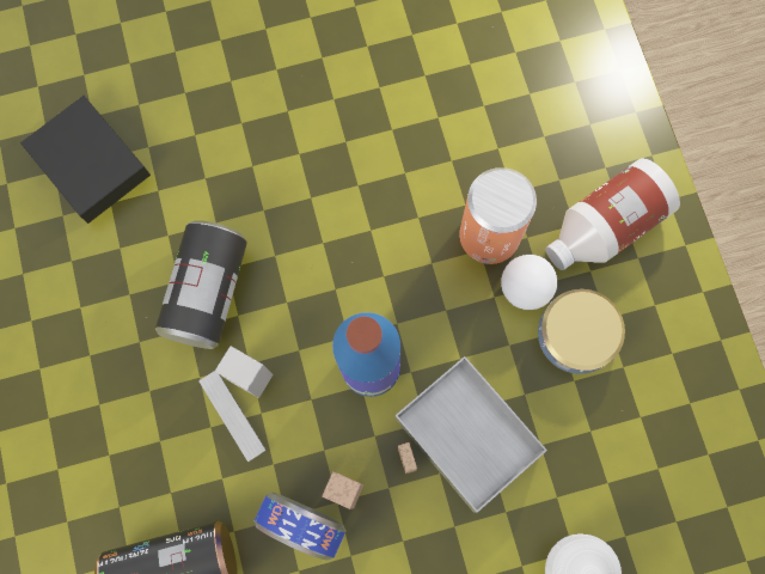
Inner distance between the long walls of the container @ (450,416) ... 8.9 cm
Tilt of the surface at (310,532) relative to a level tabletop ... 20°
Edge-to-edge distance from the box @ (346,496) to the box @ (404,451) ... 4.4 cm
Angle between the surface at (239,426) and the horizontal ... 1°
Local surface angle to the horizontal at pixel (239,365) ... 0°
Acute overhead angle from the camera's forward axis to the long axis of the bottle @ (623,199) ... 58°
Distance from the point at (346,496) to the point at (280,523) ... 6.5 cm
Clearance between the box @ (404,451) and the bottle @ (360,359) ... 5.9 cm
